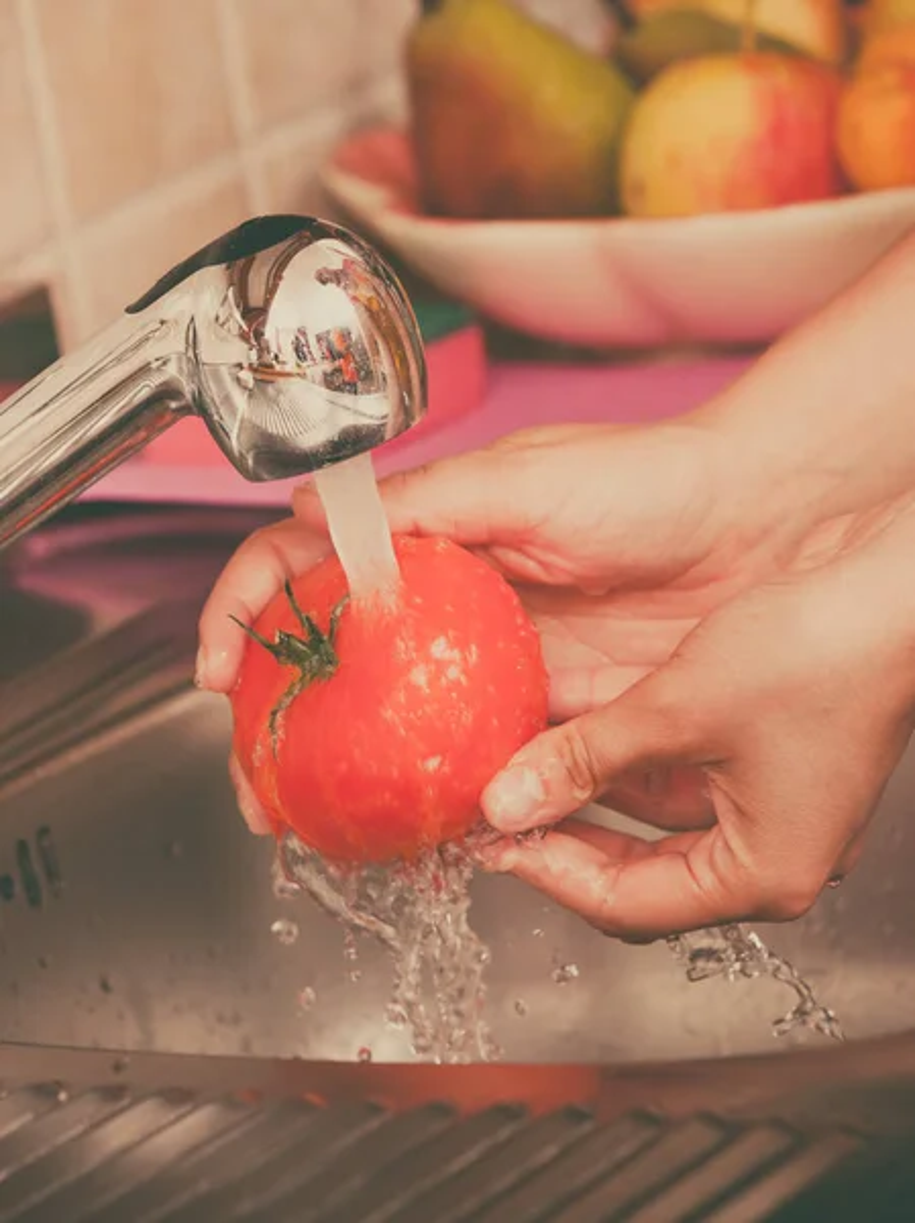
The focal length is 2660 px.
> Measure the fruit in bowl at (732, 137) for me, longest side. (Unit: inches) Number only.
3.2
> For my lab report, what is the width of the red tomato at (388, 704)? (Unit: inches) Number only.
3.2
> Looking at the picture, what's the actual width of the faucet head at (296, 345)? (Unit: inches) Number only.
2.1
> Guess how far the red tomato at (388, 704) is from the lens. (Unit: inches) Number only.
25.5
